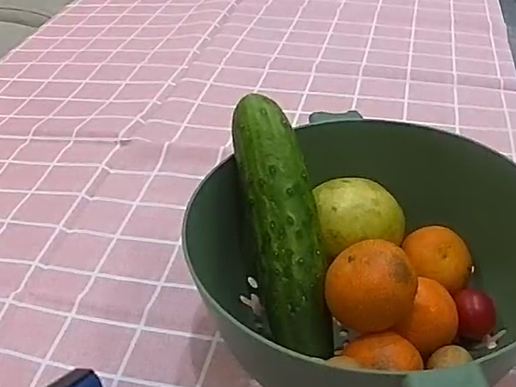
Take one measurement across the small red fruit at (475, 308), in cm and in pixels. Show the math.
Real span ≈ 2.9 cm
Edge pixels: (473, 289), (479, 341)
Span in pixels = sqrt((479 - 473)^2 + (341 - 289)^2) = 52 px
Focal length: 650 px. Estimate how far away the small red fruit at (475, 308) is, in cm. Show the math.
Depth = focal length * real span / span in pixels = 650 * 2.9 / 52 = 36.2 cm
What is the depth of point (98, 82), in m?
0.61
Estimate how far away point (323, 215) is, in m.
0.35
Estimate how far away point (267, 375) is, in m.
0.28
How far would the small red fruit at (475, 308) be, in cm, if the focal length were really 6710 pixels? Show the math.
Depth = focal length * real span / span in pixels = 6710 * 2.9 / 52 = 374.2 cm
